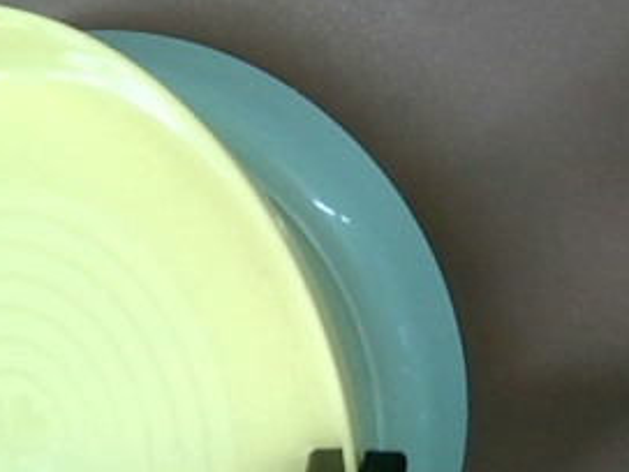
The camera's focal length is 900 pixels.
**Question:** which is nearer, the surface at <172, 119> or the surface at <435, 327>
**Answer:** The surface at <172, 119>.

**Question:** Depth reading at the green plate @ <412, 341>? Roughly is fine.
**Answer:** ~21 cm.

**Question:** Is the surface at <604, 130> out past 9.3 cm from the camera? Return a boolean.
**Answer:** True

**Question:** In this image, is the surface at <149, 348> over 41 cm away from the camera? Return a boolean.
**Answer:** False

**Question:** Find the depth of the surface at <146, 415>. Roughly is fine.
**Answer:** ~19 cm.

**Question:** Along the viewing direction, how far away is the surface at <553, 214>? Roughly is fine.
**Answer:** ~20 cm.

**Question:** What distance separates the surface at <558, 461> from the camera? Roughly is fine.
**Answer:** ~21 cm.

